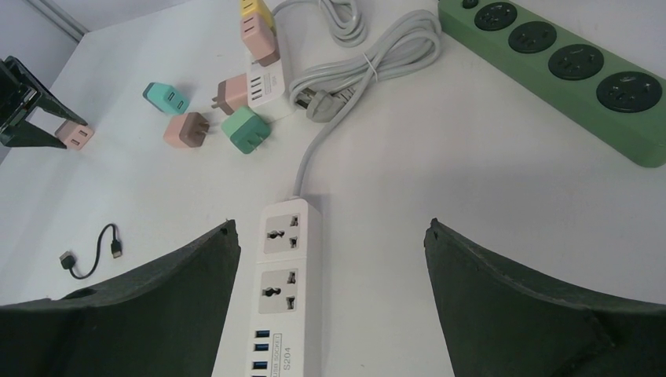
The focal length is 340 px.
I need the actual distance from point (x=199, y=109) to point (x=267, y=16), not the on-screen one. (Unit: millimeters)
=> 158 mm
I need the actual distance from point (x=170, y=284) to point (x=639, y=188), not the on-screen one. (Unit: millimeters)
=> 300 mm
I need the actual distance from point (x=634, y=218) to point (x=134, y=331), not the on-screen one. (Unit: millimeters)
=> 295 mm
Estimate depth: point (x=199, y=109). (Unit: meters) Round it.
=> 0.47 m
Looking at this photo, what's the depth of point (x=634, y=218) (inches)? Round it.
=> 9 in
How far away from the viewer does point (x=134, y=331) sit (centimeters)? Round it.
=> 7 cm
